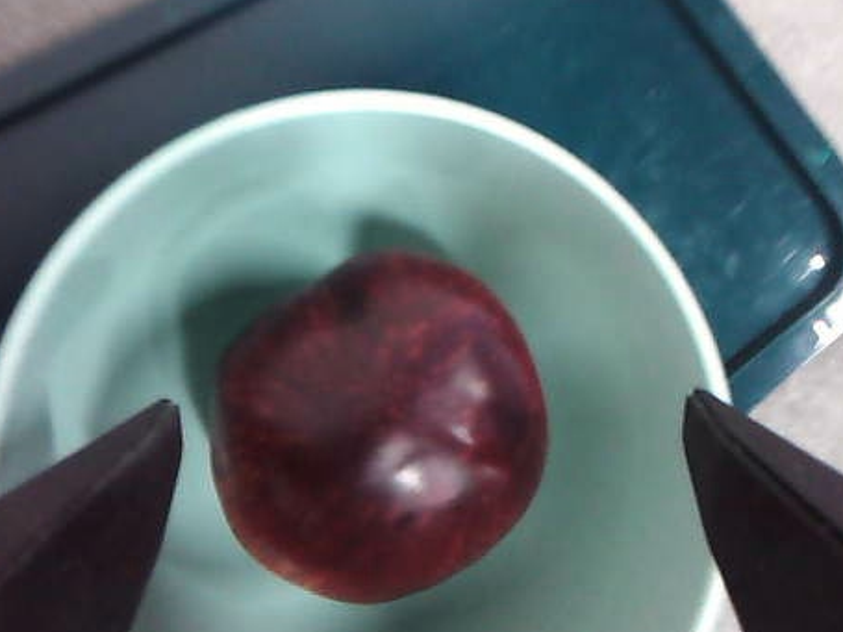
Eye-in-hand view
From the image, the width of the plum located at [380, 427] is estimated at 61 millimetres.
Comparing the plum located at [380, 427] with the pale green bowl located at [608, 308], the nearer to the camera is the plum.
